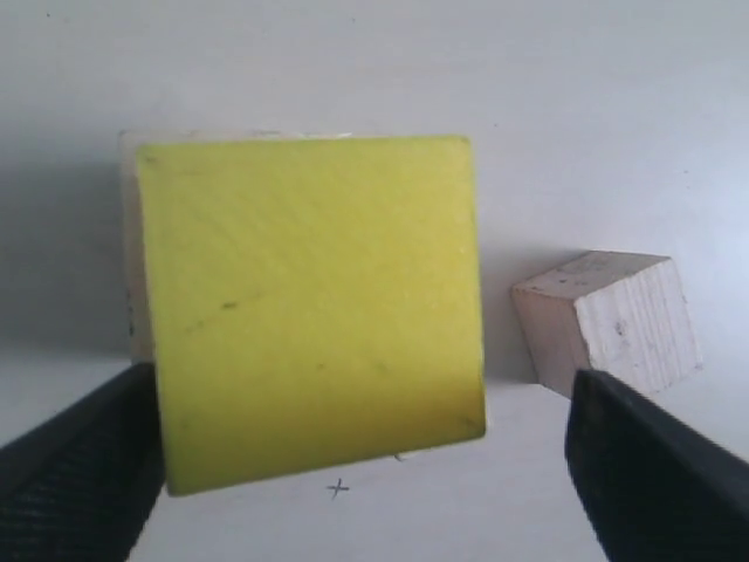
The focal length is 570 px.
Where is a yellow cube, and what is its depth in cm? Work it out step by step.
Position in the image: (313, 264)
Opposite edges: (153, 321), (479, 293)
Span in pixels = √((479 - 153)² + (321 - 293)²) = 327 px
Actual span ≈ 5.7 cm
Depth = focal length × actual span / span in pixels = 570 × 5.7 / 327 = 9.9 cm
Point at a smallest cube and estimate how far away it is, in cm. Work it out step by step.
Position in the image: (610, 313)
Opposite edges: (530, 352), (685, 302)
Span in pixels = √((685 - 530)² + (352 - 302)²) = 163 px
Actual span ≈ 6.8 cm
Depth = focal length × actual span / span in pixels = 570 × 6.8 / 163 = 23.8 cm
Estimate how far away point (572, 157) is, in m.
0.273
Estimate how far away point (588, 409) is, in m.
0.109
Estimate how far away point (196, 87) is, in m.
0.227
